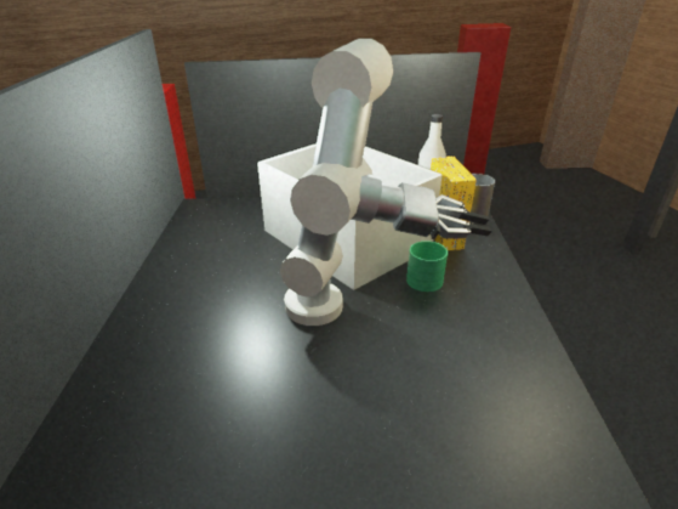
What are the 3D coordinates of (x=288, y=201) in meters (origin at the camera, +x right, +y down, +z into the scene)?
(-0.139, -0.145, 1.270)

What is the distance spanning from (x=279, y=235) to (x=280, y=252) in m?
0.067

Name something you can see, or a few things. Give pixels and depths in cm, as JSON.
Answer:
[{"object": "mug", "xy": [426, 270], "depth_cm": 114.6}]

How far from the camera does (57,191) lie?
88.8 centimetres

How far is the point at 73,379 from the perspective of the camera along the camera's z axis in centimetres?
92.3

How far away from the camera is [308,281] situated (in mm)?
1008

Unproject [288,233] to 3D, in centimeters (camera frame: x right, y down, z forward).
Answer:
(-14.6, -5.9, 133.5)

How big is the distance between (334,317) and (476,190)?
646 millimetres

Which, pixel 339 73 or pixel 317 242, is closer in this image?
pixel 339 73

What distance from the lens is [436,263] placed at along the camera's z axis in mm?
1135

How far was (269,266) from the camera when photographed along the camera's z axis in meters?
1.271

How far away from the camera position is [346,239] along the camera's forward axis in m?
1.132

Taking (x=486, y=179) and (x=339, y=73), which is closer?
(x=339, y=73)

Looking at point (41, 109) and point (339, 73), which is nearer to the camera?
point (339, 73)

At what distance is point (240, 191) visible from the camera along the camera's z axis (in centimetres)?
197.1

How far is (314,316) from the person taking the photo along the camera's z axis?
3.446 feet

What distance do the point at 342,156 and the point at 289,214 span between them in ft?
1.843

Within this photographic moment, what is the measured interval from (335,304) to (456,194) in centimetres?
44.3
